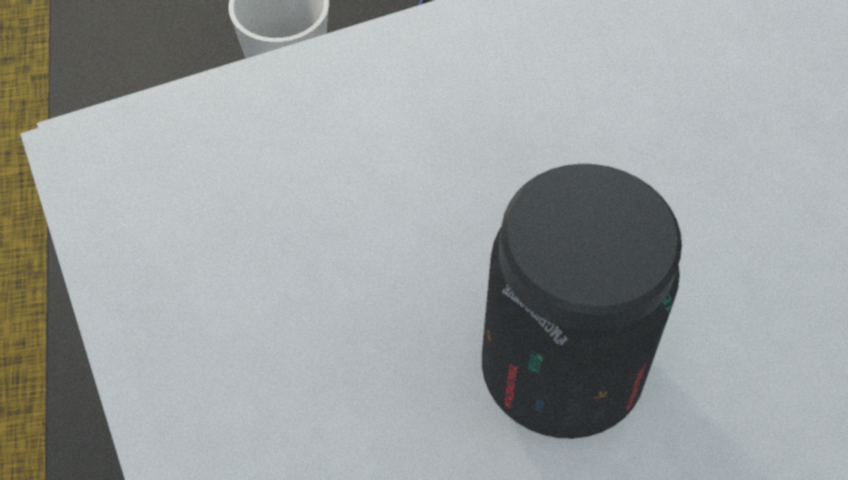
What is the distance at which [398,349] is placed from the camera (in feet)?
1.545

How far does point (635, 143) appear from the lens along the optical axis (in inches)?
20.76

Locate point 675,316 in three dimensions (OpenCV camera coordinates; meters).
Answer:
(0.102, 0.031, 0.479)

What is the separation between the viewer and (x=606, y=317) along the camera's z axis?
37.2 centimetres

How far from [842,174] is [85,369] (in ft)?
1.588

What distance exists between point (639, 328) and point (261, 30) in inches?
21.59

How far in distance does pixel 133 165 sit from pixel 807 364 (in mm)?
295

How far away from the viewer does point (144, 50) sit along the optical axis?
0.915 meters

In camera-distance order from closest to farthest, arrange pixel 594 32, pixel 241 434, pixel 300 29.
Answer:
pixel 241 434
pixel 594 32
pixel 300 29

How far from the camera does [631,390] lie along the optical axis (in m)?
0.426

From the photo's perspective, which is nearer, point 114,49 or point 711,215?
point 711,215

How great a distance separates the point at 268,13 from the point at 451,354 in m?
0.461

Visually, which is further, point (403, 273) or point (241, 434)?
point (403, 273)

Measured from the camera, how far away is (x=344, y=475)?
1.450 feet

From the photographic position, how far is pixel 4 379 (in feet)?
5.935

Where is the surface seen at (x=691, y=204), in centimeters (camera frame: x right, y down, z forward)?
(11.5, -1.5, 50.9)

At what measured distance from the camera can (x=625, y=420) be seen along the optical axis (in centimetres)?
45.4
